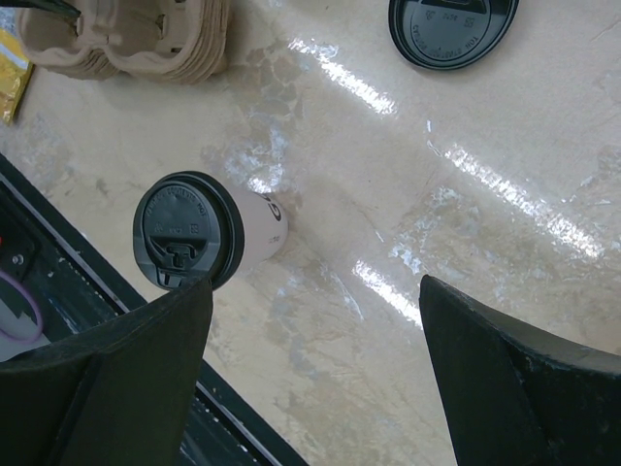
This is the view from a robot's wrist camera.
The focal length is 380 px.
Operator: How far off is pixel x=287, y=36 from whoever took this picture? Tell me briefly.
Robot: Measured from the camera, pixel x=287, y=36 is 34.9 cm away.
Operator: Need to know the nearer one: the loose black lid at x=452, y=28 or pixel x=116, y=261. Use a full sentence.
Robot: In the depth comparison of the loose black lid at x=452, y=28 and pixel x=116, y=261, the closer one is the loose black lid at x=452, y=28.
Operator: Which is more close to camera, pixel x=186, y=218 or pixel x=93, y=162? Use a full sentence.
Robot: Comparing pixel x=186, y=218 and pixel x=93, y=162, the smaller distance from the camera belongs to pixel x=186, y=218.
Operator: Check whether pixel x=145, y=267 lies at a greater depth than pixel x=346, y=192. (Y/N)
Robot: N
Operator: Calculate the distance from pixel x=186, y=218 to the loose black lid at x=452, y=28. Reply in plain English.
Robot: Straight-line distance, pixel x=186, y=218 to the loose black lid at x=452, y=28: 24.6 cm.
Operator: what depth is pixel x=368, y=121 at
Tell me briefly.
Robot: Pixel x=368, y=121 sits 32.8 cm from the camera.
